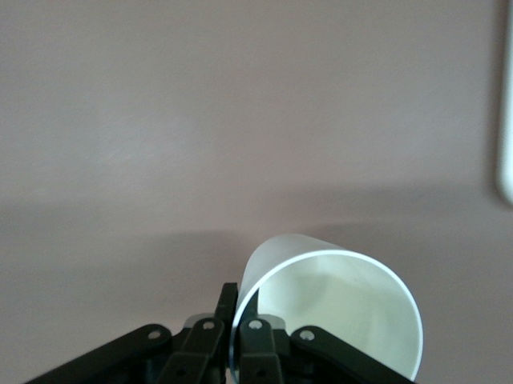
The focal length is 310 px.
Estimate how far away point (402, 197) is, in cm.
28.4
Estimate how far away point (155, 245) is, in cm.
28.1
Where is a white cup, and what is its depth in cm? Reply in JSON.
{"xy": [310, 282], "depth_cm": 20.8}
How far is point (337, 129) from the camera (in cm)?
27.8
